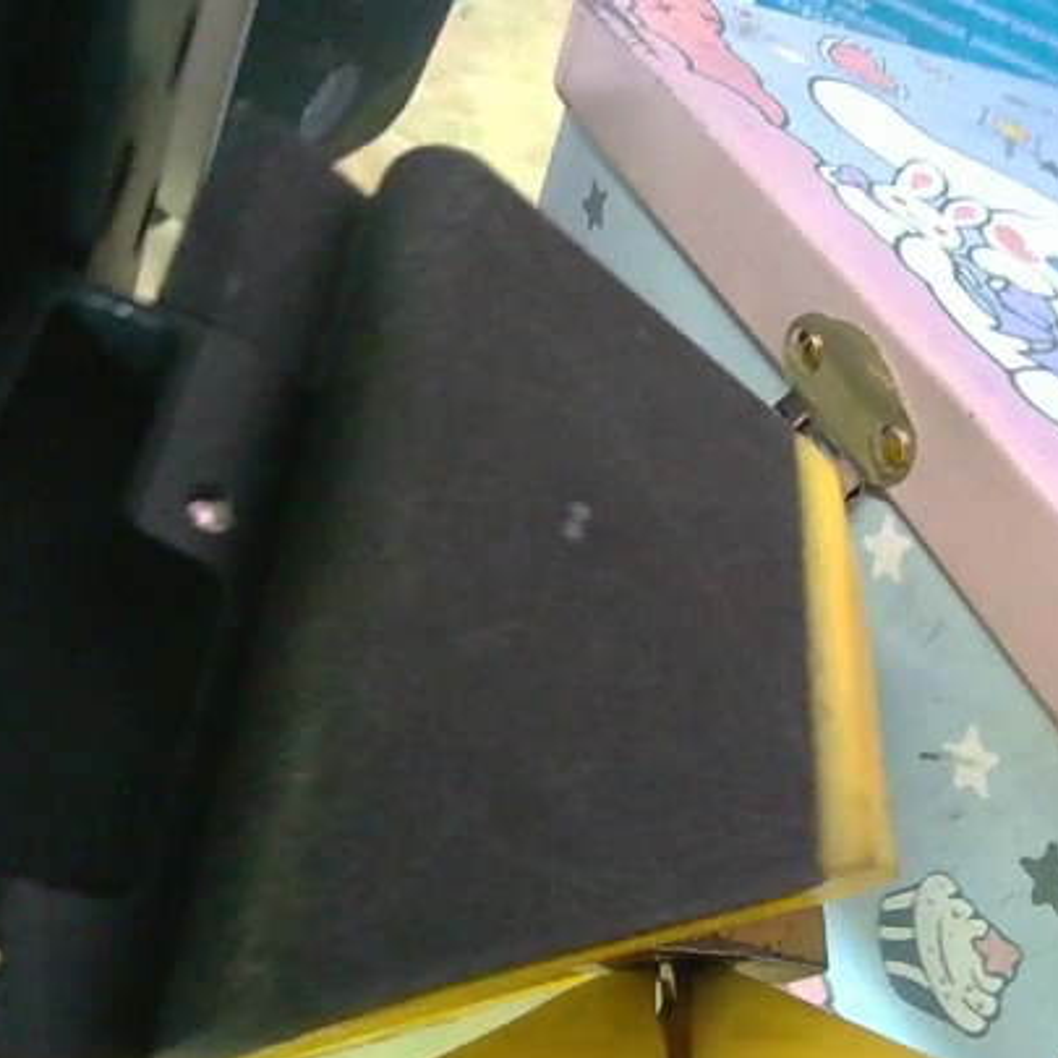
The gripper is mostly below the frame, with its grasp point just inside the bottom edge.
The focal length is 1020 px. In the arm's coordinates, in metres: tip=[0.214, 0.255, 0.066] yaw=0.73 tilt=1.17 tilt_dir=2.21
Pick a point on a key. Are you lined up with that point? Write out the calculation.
Key: pixel (667, 980)
Going straight down, the gripper lands at: (682, 1027)
Offset right in the picture: about -0.002 m
Offset up in the picture: about 0.001 m
Picture right, in the arm's axes = (cos(yaw), sin(yaw)) = (cos(0.73), sin(0.73)) = (0.745, 0.667)
Picture up, in the arm's axes = (-sin(yaw), cos(yaw)) = (-0.667, 0.745)
Move = offset right * picture right + offset up * picture up = -0.002 * (0.745, 0.667) + 0.001 * (-0.667, 0.745) = (-0.002, -0.001) m
Goal = tip + move = (0.214, 0.255) + (-0.002, -0.001) = (0.212, 0.254) m
Length of the move = sqrt((-0.002)^2 + (-0.001)^2) = 0.002 m
Lined up (within 0.02 m)? 0.002 < 0.02, so yes
